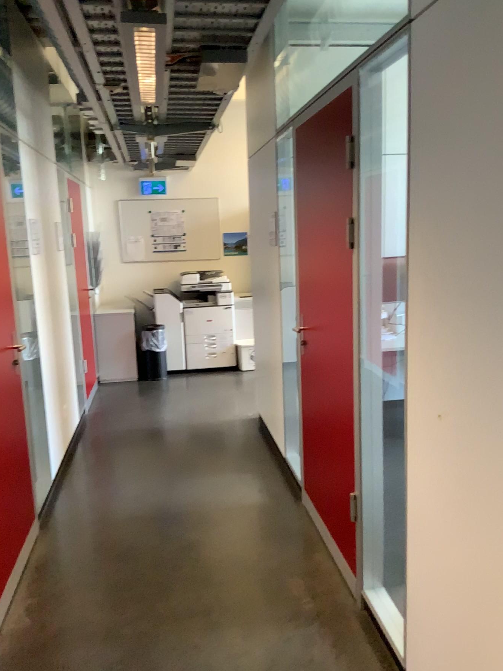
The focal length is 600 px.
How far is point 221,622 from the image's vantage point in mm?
2484

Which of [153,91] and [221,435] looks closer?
[153,91]

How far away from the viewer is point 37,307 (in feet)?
11.8

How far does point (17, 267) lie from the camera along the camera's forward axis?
316cm

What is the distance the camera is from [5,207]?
2953 millimetres

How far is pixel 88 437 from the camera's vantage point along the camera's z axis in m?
4.76

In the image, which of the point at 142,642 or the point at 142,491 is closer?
the point at 142,642

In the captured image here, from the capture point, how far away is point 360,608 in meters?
2.53

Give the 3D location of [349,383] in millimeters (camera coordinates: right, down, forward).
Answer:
(407, 201, 2503)

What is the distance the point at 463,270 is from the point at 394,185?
889mm

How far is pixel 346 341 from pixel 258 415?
101 inches

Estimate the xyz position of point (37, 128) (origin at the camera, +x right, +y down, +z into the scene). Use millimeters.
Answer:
(-1393, -1346, 3897)

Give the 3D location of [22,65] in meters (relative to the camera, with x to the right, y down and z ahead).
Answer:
(-1.37, -1.61, 3.58)

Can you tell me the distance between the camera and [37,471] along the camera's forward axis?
342 centimetres

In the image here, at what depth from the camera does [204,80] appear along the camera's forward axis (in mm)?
2734

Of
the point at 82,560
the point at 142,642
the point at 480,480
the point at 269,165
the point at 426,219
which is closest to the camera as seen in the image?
the point at 480,480

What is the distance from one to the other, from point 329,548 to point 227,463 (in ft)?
4.56

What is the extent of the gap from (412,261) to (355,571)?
155cm

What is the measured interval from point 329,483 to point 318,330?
0.72 meters

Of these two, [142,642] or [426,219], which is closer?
[426,219]

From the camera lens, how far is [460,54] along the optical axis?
1.43 meters

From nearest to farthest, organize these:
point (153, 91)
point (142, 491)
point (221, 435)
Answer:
point (153, 91) < point (142, 491) < point (221, 435)

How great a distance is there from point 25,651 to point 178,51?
7.90ft
